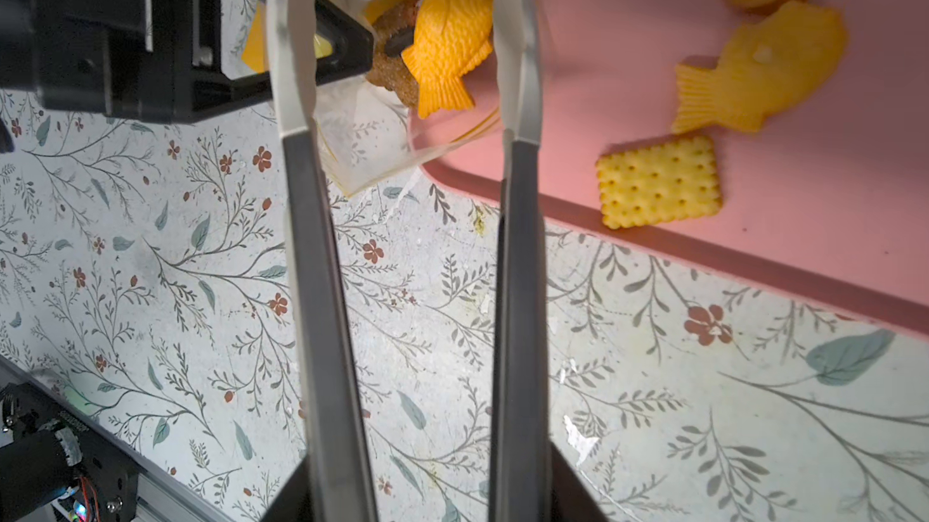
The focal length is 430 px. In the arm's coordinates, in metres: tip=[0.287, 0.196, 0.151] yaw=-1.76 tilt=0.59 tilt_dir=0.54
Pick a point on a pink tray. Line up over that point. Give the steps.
Pink tray: pixel (895, 211)
Spot straight below the gripper: (550, 316)
Gap right in the picture ≈ 0.129 m
Gap up in the picture ≈ 0.053 m
Picture right, in the arm's axes = (cos(yaw), sin(yaw)) = (cos(-1.76), sin(-1.76)) = (-0.188, -0.982)
Picture up, in the arm's axes = (-sin(yaw), cos(yaw)) = (0.982, -0.188)
Move = gap right × picture right + gap up × picture up = 0.129 × (-0.188, -0.982) + 0.053 × (0.982, -0.188) = (0.028, -0.137) m
Target = tip + move = (0.287, 0.196) + (0.028, -0.137) = (0.315, 0.059) m
Distance to move = √(0.028² + (-0.137)²) = 0.140 m
Lined up before the move (within 0.02 m)? 0.140 ≥ 0.02, so no
